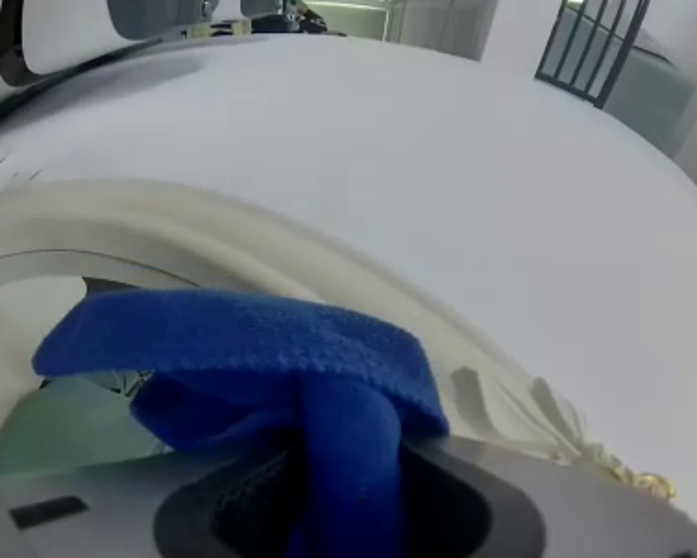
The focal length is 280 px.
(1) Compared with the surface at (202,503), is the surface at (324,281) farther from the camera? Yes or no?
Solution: Yes
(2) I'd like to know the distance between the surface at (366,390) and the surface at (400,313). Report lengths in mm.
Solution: Approx. 41 mm
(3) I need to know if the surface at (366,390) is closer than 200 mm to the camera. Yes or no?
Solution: Yes
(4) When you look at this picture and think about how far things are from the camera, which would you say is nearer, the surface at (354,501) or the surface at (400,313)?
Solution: The surface at (354,501)
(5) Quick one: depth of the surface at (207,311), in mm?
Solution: Approx. 91 mm
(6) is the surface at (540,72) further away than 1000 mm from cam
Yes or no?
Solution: Yes
